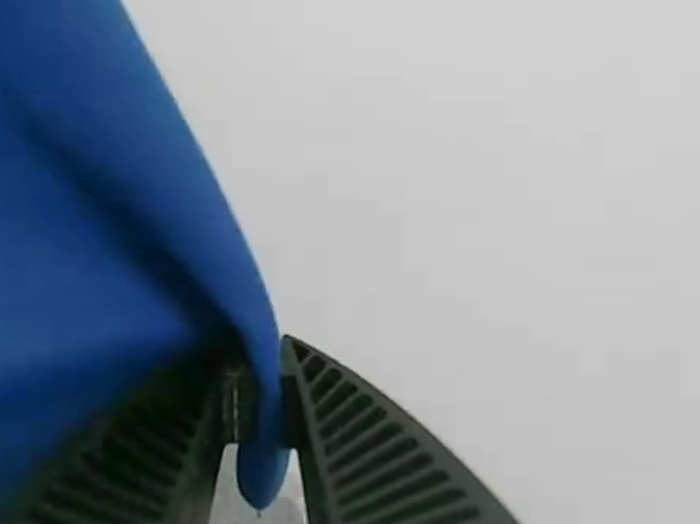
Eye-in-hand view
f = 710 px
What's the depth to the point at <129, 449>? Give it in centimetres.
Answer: It's about 9.7 centimetres away.
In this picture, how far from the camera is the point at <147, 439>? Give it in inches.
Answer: 3.9 inches.
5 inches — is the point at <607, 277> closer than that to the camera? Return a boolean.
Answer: False
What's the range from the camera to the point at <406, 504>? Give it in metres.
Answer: Its depth is about 0.089 metres.
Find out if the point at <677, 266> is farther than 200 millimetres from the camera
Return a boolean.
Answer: True
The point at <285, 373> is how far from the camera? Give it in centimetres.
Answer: Close to 12.2 centimetres.
